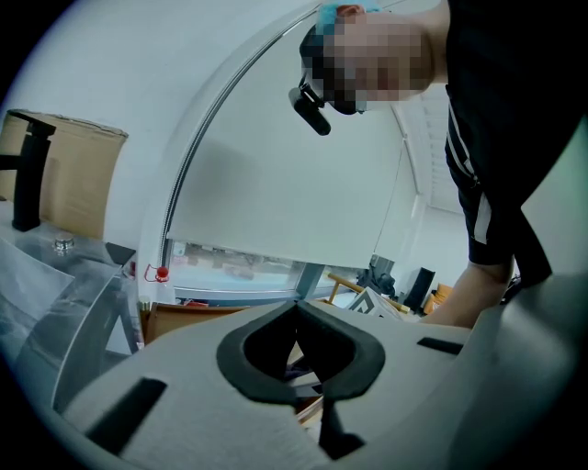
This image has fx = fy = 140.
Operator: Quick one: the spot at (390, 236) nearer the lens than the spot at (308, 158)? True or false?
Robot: False.
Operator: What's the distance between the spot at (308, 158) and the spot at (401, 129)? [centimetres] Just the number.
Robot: 180.6
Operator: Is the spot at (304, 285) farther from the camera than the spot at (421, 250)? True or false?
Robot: False.
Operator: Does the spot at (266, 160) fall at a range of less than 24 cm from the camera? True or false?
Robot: False.
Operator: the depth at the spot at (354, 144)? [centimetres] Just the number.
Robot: 81.4
